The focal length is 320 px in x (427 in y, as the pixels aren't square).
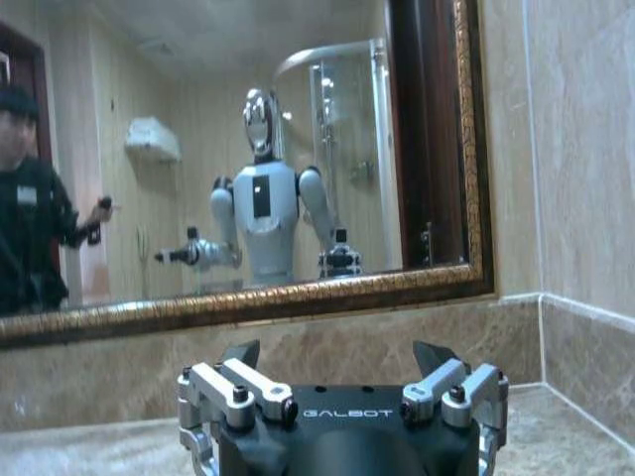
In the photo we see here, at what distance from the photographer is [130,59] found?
253.8 cm

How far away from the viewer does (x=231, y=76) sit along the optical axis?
280.8cm

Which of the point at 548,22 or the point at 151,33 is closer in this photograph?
the point at 548,22

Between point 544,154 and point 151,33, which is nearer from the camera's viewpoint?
point 544,154

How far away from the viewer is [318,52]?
2338 millimetres

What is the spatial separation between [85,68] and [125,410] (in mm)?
2242

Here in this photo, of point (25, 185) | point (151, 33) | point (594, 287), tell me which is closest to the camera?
point (594, 287)

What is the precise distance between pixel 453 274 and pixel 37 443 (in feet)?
2.628

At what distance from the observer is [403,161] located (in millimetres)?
1658

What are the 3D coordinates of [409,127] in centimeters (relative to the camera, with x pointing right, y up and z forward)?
(45.7, 45.3, 165.6)

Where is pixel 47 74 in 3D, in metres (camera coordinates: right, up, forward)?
(-1.814, 0.846, 2.123)

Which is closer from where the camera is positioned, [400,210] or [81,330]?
[81,330]

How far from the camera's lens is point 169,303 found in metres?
0.605

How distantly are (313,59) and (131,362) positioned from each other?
213.2 centimetres

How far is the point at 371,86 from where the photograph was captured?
2338 mm

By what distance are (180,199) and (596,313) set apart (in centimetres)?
281.8

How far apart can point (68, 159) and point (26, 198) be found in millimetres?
836

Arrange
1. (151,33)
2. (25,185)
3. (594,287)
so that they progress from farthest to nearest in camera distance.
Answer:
(151,33) > (25,185) > (594,287)

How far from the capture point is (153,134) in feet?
8.118

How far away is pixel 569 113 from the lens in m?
0.495

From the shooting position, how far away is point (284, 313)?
1.969 feet

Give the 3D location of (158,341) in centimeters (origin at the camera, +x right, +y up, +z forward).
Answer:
(-31.4, -14.1, 62.0)

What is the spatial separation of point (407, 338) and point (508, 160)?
316 mm
